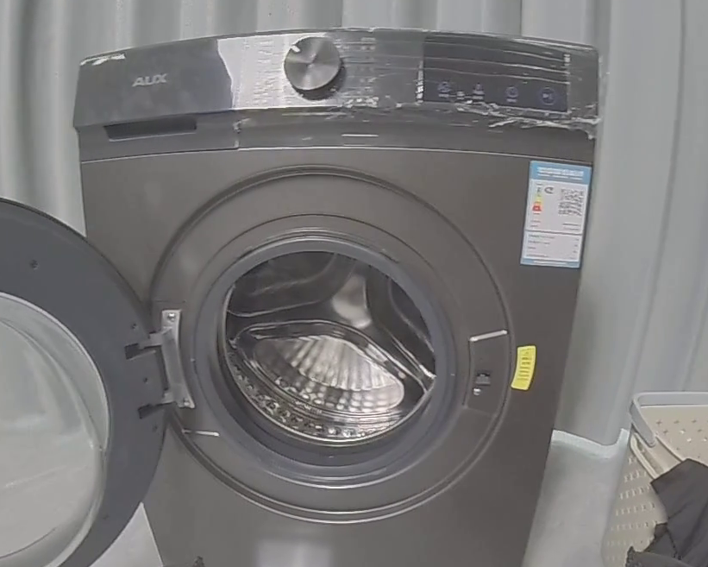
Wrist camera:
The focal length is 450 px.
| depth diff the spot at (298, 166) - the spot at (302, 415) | -9.6 in |
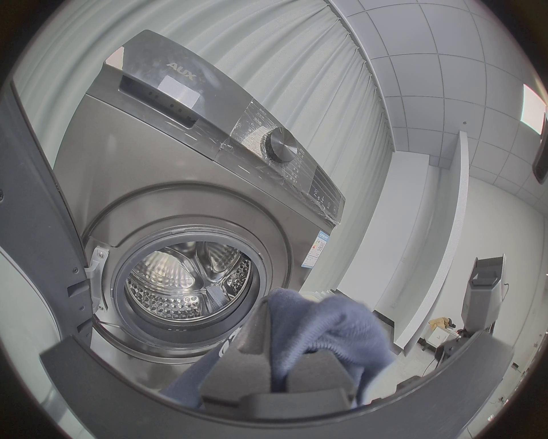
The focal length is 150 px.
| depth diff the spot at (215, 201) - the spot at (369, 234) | -78.0 in |
